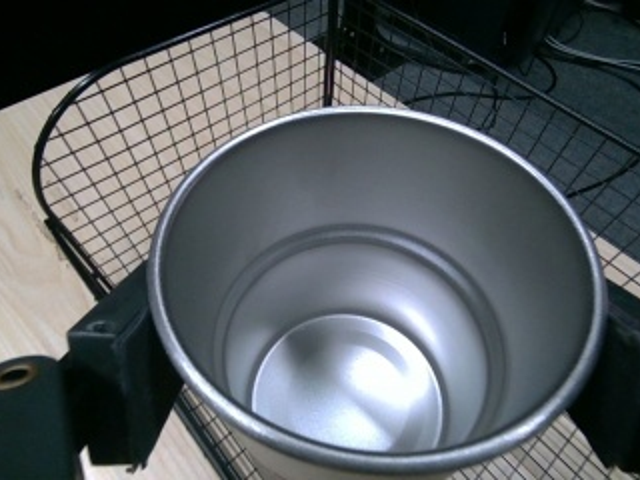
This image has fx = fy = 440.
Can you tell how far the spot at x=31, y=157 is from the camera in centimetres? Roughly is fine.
39 cm.
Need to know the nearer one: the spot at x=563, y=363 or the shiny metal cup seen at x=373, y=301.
The spot at x=563, y=363.
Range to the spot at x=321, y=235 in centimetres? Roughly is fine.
11 cm.
